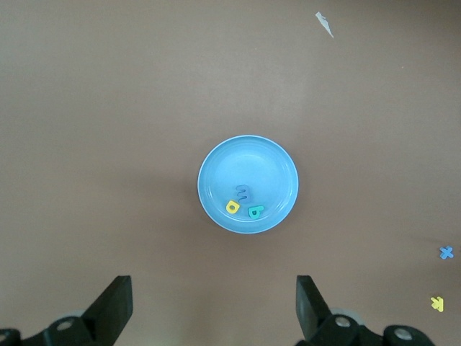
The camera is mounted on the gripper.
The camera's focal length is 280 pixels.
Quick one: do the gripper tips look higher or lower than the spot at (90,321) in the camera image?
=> higher
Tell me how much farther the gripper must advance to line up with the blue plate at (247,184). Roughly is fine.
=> 40 centimetres
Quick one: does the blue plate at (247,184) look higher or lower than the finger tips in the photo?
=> higher
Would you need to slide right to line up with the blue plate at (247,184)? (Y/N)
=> Y
